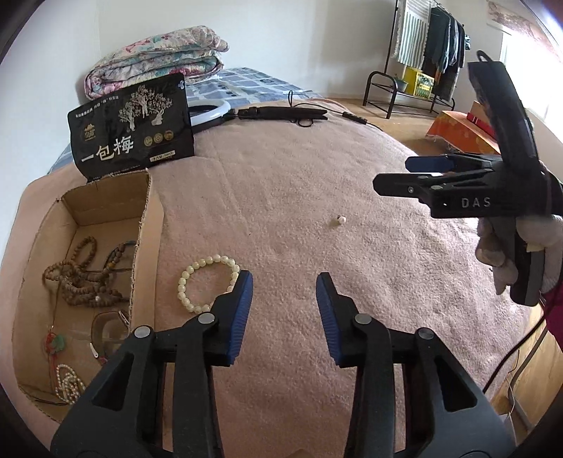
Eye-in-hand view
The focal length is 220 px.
What is the Euclidean distance between the surface at (133,305) and the surface at (195,59)?
[A] 0.624 m
[B] 3.613 m
[C] 1.121 m
[D] 2.012 m
[C] 1.121 m
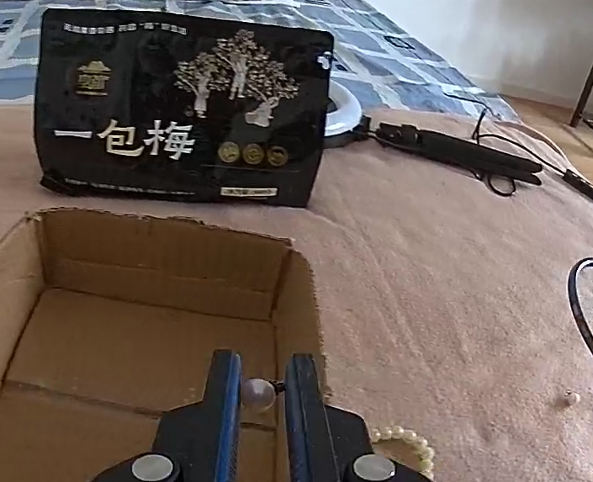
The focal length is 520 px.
What is the Euclidean distance between the surface at (369,368) and the surface at (225,125)?
[A] 0.404 m
[B] 0.217 m
[C] 0.117 m
[D] 0.751 m
[B] 0.217 m
